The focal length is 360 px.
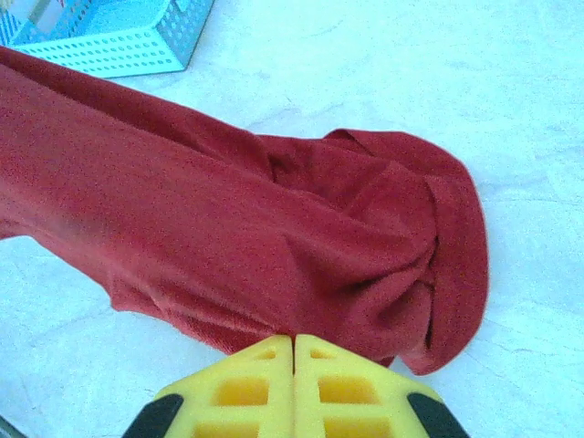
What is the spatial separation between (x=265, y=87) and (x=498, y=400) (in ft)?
1.336

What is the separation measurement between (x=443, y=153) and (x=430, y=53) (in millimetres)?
151

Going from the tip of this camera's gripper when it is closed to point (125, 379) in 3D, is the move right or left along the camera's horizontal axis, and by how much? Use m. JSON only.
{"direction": "left", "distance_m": 0.163}

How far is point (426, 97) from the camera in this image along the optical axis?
38.2 cm

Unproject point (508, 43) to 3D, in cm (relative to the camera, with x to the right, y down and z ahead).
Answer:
(23.5, -18.8, 37.8)

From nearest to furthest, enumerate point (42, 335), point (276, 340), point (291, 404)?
point (291, 404) < point (276, 340) < point (42, 335)

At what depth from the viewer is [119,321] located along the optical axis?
38.3 cm

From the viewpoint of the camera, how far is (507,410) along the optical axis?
0.254 meters

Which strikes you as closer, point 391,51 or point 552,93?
point 552,93

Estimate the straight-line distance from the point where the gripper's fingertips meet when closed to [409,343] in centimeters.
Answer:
17.3

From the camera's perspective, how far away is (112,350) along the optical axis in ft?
1.217

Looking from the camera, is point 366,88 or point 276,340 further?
point 366,88

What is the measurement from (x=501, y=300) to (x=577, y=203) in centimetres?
10.5

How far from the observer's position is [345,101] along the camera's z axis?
412 mm

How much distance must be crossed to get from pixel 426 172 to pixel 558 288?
0.138 meters

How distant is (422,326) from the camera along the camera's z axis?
251mm

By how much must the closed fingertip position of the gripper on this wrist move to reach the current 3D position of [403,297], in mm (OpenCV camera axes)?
(84, 22, 170)

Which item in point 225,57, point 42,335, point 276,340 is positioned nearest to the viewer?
point 276,340

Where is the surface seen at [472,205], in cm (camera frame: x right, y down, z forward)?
(15.4, -1.2, 29.8)

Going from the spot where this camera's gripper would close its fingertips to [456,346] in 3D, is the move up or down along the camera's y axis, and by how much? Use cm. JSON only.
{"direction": "down", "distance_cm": 5.7}

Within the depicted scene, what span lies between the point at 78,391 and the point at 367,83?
455 mm

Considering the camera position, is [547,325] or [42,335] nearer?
[547,325]

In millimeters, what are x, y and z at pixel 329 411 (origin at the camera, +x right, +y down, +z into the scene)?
(7, 32, 59)

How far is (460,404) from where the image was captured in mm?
264

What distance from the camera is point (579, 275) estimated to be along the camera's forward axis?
274 millimetres

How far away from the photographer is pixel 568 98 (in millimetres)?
334

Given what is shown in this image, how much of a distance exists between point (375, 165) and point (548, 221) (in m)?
0.150
